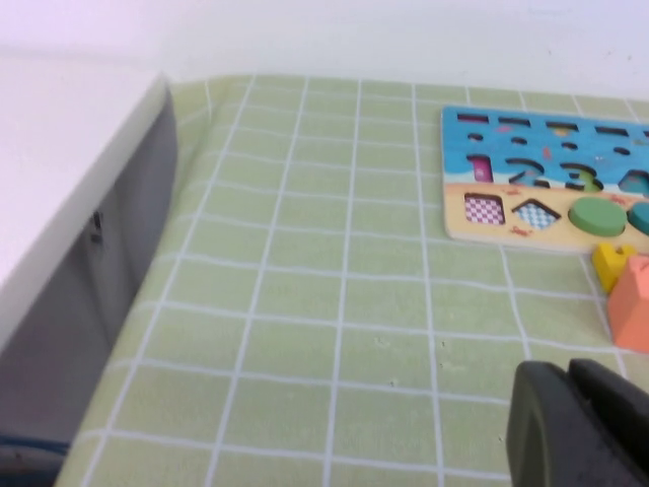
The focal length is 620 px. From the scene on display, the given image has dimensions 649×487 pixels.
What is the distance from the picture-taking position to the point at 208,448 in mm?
262

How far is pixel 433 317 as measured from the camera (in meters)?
0.332

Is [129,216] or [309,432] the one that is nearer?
[309,432]

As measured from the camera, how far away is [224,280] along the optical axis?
34.6 cm

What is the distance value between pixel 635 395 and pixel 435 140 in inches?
16.00

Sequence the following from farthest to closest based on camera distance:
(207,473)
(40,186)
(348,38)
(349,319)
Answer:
(348,38)
(40,186)
(349,319)
(207,473)

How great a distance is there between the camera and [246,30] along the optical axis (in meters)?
0.571

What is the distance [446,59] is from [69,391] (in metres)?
0.490

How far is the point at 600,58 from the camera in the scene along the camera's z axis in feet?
1.824

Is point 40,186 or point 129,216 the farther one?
point 129,216

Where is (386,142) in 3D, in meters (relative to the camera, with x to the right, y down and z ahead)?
(0.047, -0.084, 0.482)

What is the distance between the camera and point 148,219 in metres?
0.661

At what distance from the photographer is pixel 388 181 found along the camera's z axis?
0.438m

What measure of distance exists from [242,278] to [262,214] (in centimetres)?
6.4

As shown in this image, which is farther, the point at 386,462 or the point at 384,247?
the point at 384,247

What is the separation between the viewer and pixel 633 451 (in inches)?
3.54

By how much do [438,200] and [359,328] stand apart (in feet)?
0.449

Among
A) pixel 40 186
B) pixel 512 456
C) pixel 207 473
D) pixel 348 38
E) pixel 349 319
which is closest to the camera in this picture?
pixel 512 456

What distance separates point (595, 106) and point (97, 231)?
480 mm

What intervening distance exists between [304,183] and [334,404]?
19.0 cm

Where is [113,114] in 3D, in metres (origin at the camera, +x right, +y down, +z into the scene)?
(-0.177, -0.112, 0.516)

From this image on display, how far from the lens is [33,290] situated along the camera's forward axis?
379mm

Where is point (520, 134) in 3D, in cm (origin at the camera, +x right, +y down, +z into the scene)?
(15.4, -9.1, 49.3)
